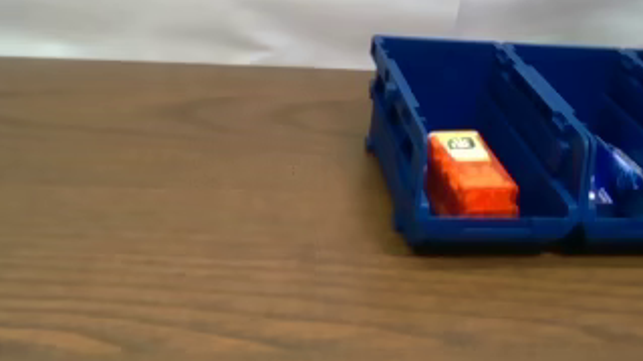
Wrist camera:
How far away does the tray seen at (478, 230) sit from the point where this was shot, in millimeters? The tray seen at (478, 230) sits about 378 mm away.
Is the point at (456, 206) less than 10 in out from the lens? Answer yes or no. no
